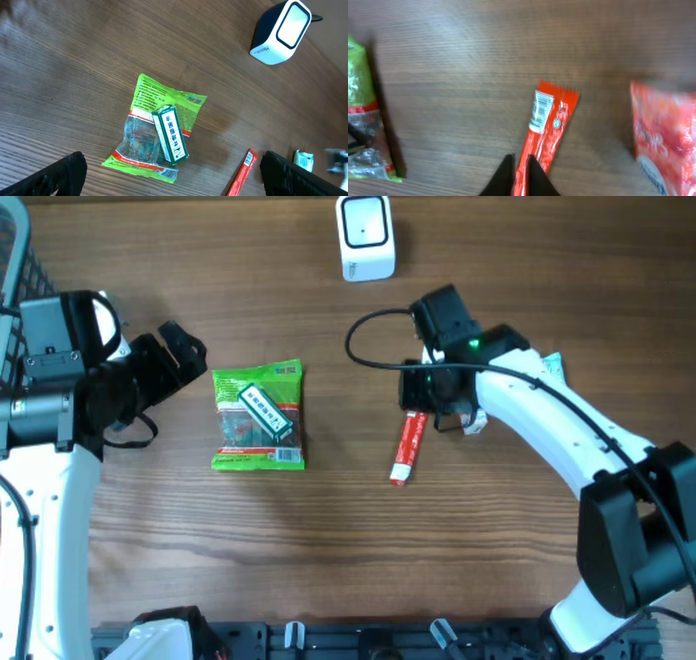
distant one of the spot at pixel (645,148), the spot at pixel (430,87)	the spot at pixel (430,87)
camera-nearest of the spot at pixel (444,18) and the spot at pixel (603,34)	the spot at pixel (603,34)
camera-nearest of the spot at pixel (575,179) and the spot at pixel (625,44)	the spot at pixel (625,44)
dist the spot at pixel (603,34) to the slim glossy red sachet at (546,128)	9 centimetres
